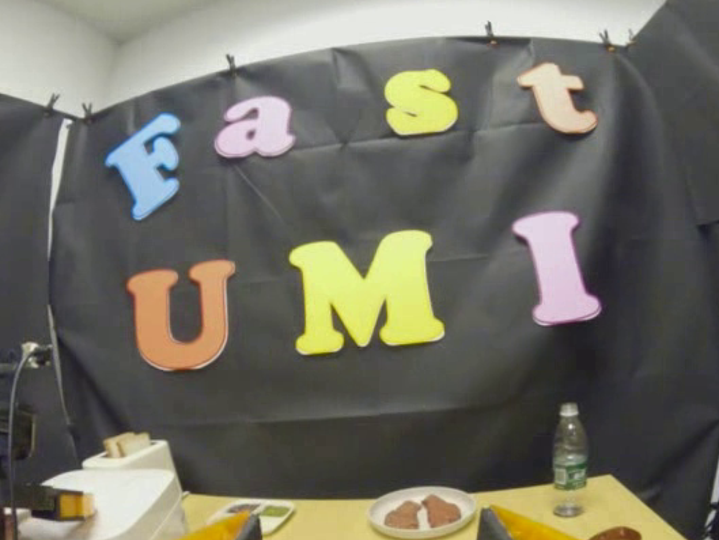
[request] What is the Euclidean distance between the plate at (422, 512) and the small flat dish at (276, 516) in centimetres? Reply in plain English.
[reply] approx 28.5cm
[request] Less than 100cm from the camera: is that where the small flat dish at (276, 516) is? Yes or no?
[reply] Yes.
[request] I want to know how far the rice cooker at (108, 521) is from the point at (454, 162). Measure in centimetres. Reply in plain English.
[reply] Roughly 109.7cm.
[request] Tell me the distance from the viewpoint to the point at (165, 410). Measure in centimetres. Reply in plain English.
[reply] Estimated at 98.6cm.
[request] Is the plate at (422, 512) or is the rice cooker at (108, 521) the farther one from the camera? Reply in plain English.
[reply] The plate is the farther one.
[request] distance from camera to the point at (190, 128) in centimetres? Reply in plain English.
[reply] Roughly 117.2cm from the viewpoint.
